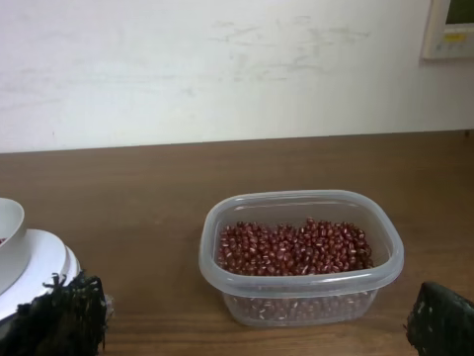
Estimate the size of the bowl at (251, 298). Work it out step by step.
Physical size ≈ 15.4 cm
Edges: (199, 262), (403, 254)
Size in the image = √((403 − 199)² + (262 − 254)²) = 204 px
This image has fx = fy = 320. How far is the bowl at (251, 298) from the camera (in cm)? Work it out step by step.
Depth = focal length × physical size / size in the image = 320 × 15.4 / 204 = 24.2 cm
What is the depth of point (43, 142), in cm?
60.3
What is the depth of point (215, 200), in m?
0.448
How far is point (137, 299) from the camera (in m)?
0.304
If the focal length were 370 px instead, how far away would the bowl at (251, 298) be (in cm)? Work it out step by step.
Depth = focal length × physical size / size in the image = 370 × 15.4 / 204 = 27.9 cm
